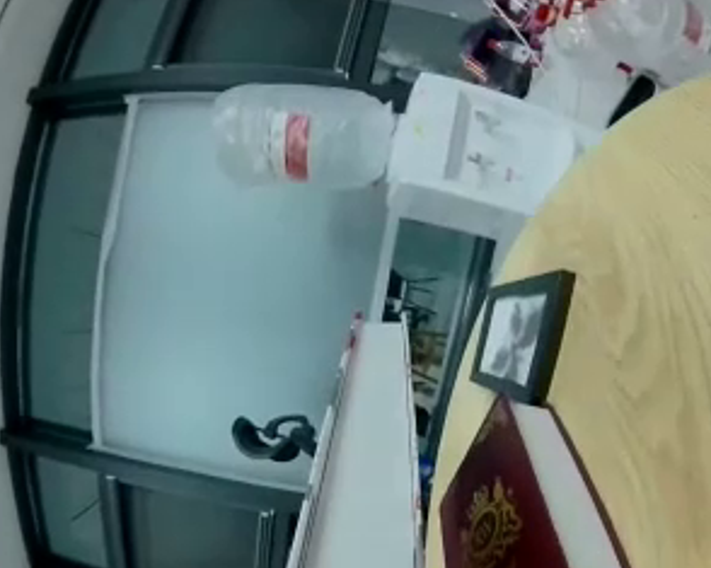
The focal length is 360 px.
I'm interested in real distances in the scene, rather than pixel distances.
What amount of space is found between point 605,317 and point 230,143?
0.96m

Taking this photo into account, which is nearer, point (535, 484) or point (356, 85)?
point (535, 484)

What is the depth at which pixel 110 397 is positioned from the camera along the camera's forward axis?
4.716 ft

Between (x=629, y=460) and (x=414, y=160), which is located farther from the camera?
(x=414, y=160)

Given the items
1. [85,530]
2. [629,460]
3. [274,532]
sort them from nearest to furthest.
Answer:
[629,460], [274,532], [85,530]

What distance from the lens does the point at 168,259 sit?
1495 millimetres

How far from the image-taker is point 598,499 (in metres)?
0.17

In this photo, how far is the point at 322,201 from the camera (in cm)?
151.9

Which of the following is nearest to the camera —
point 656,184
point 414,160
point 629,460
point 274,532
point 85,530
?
point 629,460

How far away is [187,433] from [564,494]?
1609mm

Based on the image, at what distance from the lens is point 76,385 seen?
4.999 feet

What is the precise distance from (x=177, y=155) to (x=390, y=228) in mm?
933

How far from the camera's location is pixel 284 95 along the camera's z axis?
94.2 centimetres

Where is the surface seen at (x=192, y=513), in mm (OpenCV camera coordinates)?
(-820, 1052, 1445)

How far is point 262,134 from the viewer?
3.063ft

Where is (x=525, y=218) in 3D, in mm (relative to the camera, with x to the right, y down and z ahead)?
(405, -175, 881)

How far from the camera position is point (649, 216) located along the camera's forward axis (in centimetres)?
20.0

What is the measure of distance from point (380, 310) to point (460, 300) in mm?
367

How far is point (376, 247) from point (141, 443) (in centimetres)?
133.7

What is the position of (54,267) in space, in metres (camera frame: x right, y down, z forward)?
(-1.440, -0.186, 1.570)

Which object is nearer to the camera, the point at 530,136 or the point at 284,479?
the point at 530,136

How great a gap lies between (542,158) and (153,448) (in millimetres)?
1785

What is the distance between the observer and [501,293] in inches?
15.21
